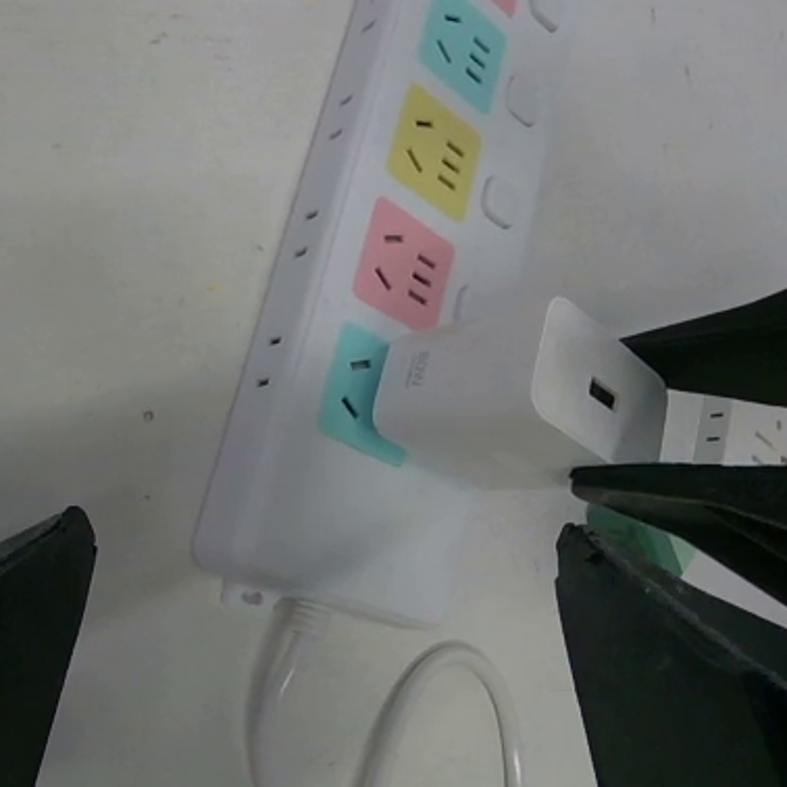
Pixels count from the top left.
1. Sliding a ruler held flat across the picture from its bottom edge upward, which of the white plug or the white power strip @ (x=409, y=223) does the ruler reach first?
the white plug
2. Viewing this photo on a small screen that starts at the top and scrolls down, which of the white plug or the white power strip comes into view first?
the white power strip
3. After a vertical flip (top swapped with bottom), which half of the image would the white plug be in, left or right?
right
